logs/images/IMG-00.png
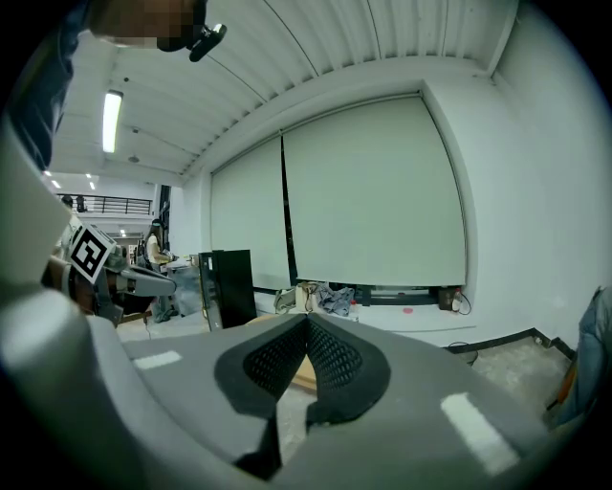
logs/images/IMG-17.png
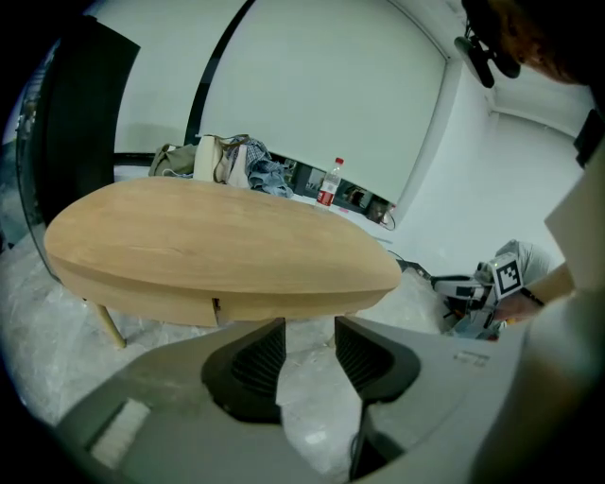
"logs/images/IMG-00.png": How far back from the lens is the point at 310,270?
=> 157 centimeters
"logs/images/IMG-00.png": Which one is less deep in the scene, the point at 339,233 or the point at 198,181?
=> the point at 339,233
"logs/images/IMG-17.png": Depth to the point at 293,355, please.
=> 47 centimeters
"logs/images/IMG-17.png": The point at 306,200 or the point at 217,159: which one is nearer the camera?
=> the point at 217,159
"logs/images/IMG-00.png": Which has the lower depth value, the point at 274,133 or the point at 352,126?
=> the point at 352,126
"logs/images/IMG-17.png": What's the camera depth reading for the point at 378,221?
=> 124 centimeters
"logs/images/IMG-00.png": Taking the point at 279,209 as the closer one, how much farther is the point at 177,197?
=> 144 centimeters
